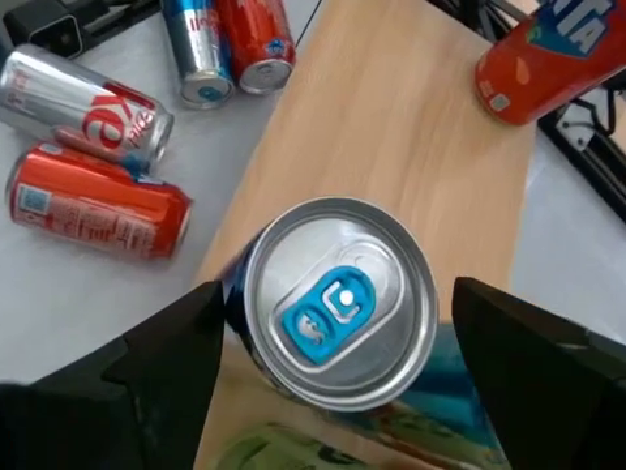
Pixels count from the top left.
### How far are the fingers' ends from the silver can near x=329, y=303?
16 mm

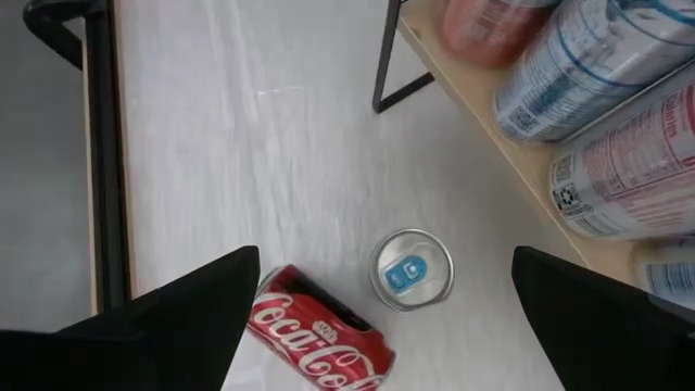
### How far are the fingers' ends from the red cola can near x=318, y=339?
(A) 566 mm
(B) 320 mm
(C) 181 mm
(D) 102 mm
C

